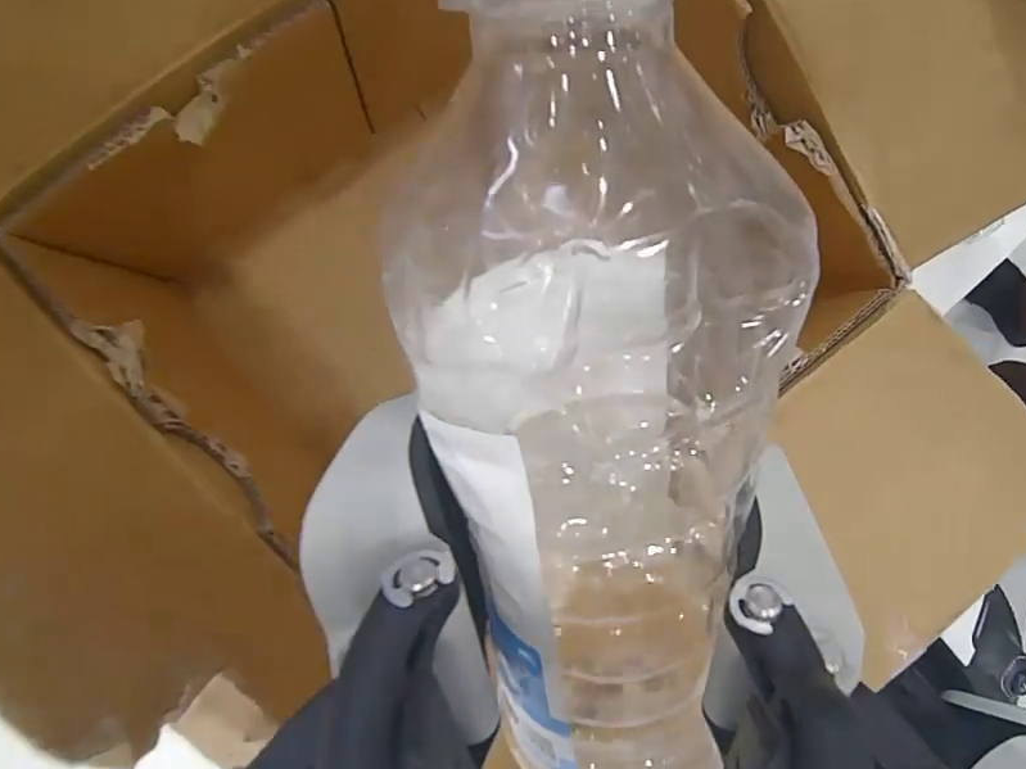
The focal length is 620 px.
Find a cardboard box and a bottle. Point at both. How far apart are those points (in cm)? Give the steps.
Cardboard box: at (145, 28), depth ~ 19.0 cm
Bottle: at (602, 259), depth ~ 7.8 cm
Gap across the image ~ 18.9 cm
Depth gap = 19.0 - 7.8 = 11.2 cm
Total distance = sqrt(gap across the image**2 + depth gap**2) = sqrt(18.9**2 + 11.2**2) = 22.0 cm
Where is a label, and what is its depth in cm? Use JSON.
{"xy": [483, 466], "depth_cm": 9.4}
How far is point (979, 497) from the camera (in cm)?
26.4
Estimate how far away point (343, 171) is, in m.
0.36
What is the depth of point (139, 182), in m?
0.24
